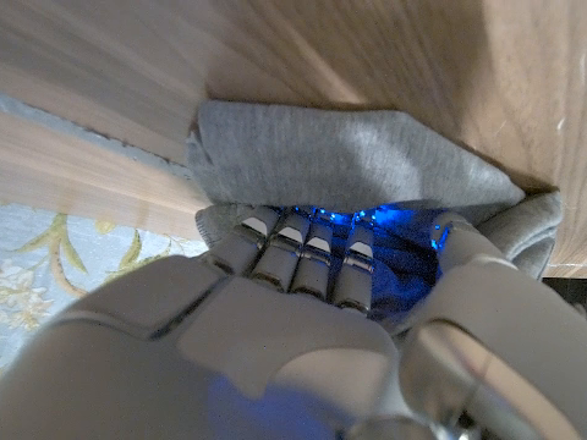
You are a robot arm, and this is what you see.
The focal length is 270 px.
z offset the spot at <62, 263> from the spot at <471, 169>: 0.252 m
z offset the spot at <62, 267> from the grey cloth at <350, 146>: 0.263 m
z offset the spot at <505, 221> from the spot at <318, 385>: 0.075 m
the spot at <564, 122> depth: 0.102 m
